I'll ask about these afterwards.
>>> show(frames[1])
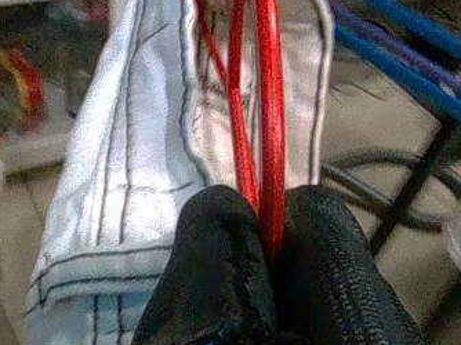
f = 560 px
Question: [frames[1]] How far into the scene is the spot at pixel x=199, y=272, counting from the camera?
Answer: Somewhere near 6.8 centimeters.

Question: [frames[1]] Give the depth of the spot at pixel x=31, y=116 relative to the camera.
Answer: Close to 106.0 centimeters.

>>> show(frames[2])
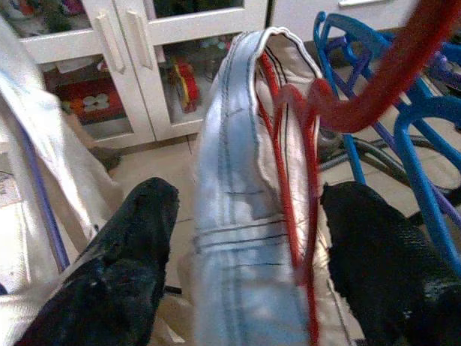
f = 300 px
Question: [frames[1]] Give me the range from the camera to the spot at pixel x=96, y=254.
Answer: Maybe 12.9 centimeters.

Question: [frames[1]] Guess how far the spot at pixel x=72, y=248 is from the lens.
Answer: Depth: 13.1 centimeters.

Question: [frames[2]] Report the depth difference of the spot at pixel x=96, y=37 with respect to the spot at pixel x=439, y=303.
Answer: Something like 62.3 centimeters.

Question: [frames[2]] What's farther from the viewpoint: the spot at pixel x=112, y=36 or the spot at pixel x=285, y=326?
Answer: the spot at pixel x=112, y=36

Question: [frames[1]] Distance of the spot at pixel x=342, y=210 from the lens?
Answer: 8.5 centimeters.

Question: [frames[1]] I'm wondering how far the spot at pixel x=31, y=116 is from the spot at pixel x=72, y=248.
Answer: Somewhere around 99.9 centimeters.

